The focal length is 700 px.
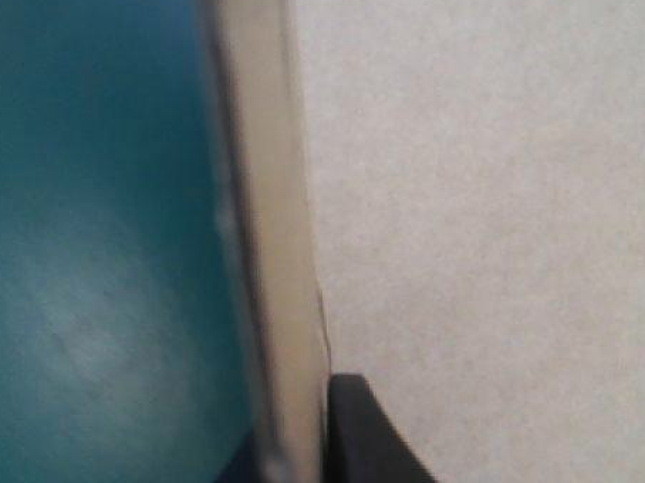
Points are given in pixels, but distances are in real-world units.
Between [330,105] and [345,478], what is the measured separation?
13.8 cm

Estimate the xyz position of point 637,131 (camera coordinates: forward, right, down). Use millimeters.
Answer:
(208, 92, -32)

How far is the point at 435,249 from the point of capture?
216 millimetres

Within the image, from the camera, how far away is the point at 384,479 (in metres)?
0.083

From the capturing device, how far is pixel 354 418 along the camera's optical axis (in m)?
0.099

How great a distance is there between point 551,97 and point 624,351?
0.084 metres

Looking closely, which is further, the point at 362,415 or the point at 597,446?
the point at 597,446

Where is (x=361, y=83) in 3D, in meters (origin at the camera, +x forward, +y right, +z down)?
(0.204, 0.011, -0.046)

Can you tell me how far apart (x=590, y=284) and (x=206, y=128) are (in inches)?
4.95

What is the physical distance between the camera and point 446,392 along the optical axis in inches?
8.95

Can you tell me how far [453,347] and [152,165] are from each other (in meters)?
0.108

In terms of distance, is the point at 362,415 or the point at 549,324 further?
the point at 549,324

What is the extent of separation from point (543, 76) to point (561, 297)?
0.223 feet

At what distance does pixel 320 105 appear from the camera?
20.5 cm

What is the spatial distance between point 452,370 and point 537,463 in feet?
0.143

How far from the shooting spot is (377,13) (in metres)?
0.199

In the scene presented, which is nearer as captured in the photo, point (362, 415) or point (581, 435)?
point (362, 415)

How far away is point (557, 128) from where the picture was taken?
0.207 m

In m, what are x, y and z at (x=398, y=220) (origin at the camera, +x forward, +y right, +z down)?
(0.214, 0.023, -0.006)

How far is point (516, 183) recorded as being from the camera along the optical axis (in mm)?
211

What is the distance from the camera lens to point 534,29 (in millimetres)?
200
